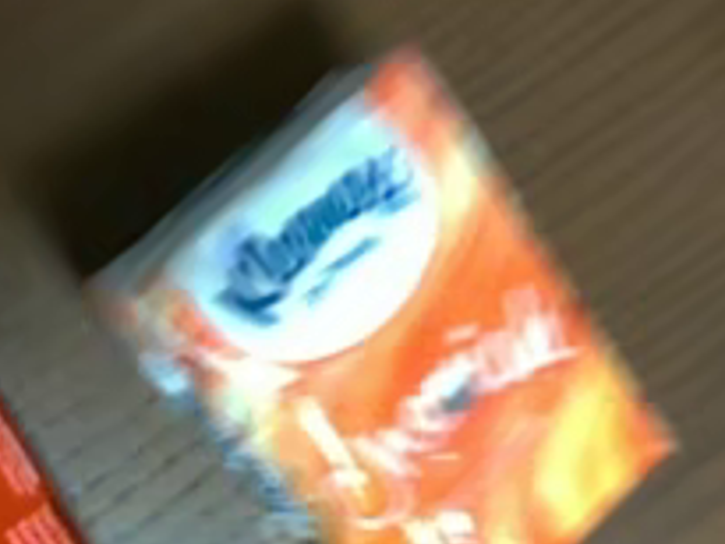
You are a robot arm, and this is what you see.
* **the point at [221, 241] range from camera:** 5.7 in
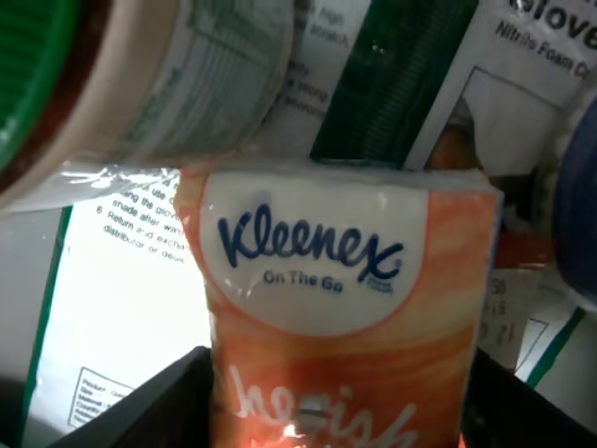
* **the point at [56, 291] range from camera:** 4.6 in
